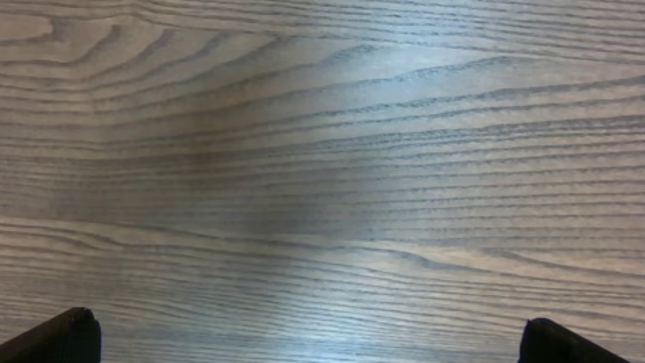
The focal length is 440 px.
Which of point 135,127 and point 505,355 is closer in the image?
point 135,127

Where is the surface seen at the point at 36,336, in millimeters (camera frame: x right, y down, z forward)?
(-50, 27, 76)

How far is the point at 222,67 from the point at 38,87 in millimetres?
111

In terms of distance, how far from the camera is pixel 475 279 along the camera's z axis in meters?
0.290

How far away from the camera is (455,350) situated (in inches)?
11.82

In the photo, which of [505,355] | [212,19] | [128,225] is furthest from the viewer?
[505,355]

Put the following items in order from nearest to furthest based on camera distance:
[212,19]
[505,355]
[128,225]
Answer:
1. [212,19]
2. [128,225]
3. [505,355]

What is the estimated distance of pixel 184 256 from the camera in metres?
0.282

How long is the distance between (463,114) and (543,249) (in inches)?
4.07

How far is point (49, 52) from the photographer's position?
254 millimetres

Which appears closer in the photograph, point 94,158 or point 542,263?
point 94,158

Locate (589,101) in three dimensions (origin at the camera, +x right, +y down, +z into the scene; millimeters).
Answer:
(161, -48, 267)

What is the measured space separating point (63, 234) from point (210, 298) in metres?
0.102

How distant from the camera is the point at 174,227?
27.8 centimetres

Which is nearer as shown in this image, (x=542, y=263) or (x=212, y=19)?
(x=212, y=19)

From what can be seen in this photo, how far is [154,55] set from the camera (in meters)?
0.255

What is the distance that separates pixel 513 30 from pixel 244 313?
24.1cm

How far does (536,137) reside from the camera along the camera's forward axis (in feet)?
0.888

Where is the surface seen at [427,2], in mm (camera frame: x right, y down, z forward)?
(60, -103, 253)

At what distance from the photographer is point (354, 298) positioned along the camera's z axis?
0.953ft

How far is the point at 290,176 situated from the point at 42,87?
0.157 m

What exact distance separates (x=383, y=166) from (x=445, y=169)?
0.127 feet

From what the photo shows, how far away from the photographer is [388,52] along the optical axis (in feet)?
0.847
